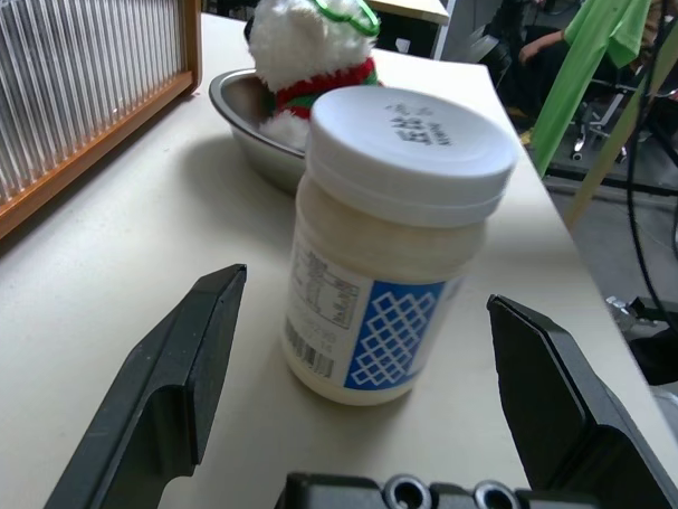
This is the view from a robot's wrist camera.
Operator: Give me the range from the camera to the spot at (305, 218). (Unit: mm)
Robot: 148 millimetres.
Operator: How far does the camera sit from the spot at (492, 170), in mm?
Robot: 124 millimetres.
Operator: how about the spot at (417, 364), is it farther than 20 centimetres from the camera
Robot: No.
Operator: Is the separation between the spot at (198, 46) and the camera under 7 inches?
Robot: No.
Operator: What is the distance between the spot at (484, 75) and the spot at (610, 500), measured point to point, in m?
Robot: 0.642 metres.
